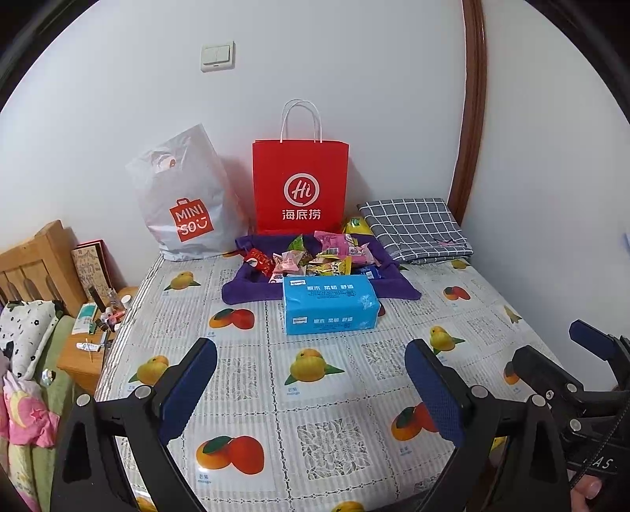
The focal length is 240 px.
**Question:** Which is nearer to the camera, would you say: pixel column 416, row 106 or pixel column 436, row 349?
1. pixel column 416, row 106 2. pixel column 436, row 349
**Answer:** 2. pixel column 436, row 349

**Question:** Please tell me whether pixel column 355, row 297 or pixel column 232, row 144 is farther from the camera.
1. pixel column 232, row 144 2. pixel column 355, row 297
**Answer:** 1. pixel column 232, row 144

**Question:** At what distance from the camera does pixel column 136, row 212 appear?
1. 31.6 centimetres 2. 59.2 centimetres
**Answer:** 2. 59.2 centimetres

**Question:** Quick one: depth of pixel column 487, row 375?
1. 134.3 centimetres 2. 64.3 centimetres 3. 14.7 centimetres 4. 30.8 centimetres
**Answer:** 4. 30.8 centimetres

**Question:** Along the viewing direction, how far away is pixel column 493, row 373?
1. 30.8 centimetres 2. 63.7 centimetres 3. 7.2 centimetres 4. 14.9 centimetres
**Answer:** 1. 30.8 centimetres

